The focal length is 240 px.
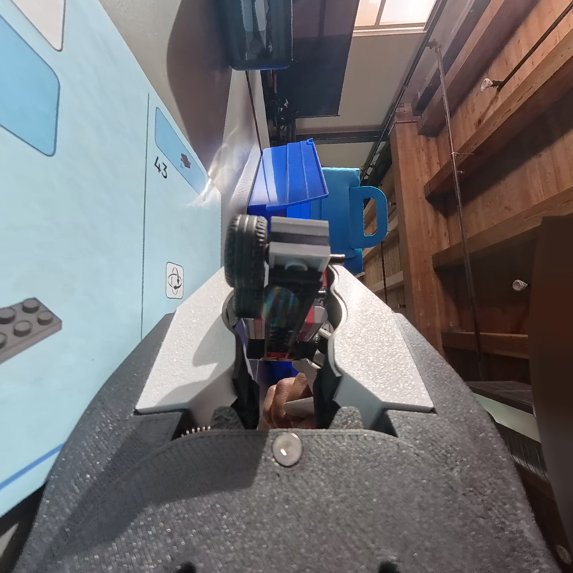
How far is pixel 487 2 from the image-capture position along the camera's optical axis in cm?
289.0

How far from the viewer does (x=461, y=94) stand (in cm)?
356.2

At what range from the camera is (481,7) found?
2924 mm

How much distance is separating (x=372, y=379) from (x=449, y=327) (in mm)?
4548

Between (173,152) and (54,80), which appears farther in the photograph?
(173,152)

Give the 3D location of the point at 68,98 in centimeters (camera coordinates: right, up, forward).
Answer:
(-5.4, 4.7, 6.0)

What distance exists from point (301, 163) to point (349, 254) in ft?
1.133

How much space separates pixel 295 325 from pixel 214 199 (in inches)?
4.60

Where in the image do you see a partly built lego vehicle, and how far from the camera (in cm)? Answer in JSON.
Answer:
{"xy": [279, 303], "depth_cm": 9.6}

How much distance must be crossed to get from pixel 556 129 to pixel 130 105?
378.4cm

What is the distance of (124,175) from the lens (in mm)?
80

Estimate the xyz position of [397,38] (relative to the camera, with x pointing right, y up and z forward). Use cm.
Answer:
(154.2, 344.1, 333.4)

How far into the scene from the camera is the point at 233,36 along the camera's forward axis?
0.208 metres

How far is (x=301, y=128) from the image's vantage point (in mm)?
4719

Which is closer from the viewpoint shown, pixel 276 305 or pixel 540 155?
pixel 276 305

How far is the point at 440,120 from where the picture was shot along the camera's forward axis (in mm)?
4025

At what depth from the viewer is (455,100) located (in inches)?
144.34

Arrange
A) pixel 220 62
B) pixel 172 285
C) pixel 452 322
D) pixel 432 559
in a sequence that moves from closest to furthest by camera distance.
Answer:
pixel 432 559 → pixel 172 285 → pixel 220 62 → pixel 452 322
